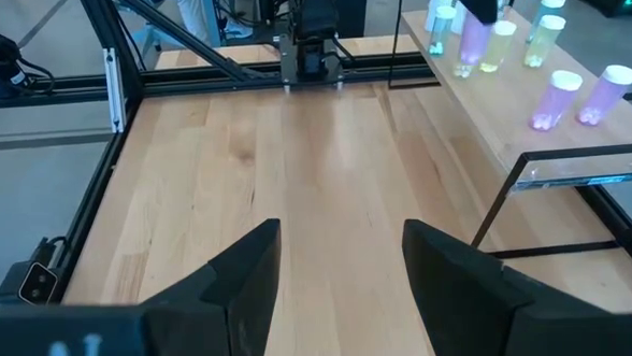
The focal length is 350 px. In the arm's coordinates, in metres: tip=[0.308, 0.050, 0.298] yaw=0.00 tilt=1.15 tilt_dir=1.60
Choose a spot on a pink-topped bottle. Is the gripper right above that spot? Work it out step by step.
Pink-topped bottle: pixel (618, 77)
Going straight down, the gripper lands: below the image
Gap right in the image ≈ 0.301 m
Gap up in the image ≈ 0.254 m
Image right, in the arm's axes = (cos(yaw), sin(yaw)) = (cos(0.00), sin(0.00)) = (1.000, 0.000)
Image up, in the arm's axes = (-sin(yaw), cos(yaw)) = (0.000, 1.000)
Move = gap right · image right + gap up · image up = 0.301 · (1.000, 0.000) + 0.254 · (0.000, 1.000) = (0.301, 0.254) m
Target = tip + move = (0.308, 0.050) + (0.301, 0.254) = (0.609, 0.304) m
Length of the move = √(0.301² + 0.254²) = 0.394 m
Lined up (within 0.02 m)? 0.394 ≥ 0.02, so no
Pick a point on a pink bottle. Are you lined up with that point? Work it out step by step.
Pink bottle: pixel (558, 97)
Going straight down, the gripper lands: below the image
Gap right in the image ≈ 0.244 m
Gap up in the image ≈ 0.246 m
Image right, in the arm's axes = (cos(yaw), sin(yaw)) = (cos(0.00), sin(0.00)) = (1.000, 0.000)
Image up, in the arm's axes = (-sin(yaw), cos(yaw)) = (0.000, 1.000)
Move = gap right · image right + gap up · image up = 0.244 · (1.000, 0.000) + 0.246 · (0.000, 1.000) = (0.244, 0.246) m
Target = tip + move = (0.308, 0.050) + (0.244, 0.246) = (0.552, 0.296) m
Length of the move = √(0.244² + 0.246²) = 0.346 m
Lined up (within 0.02 m)? 0.346 ≥ 0.02, so no
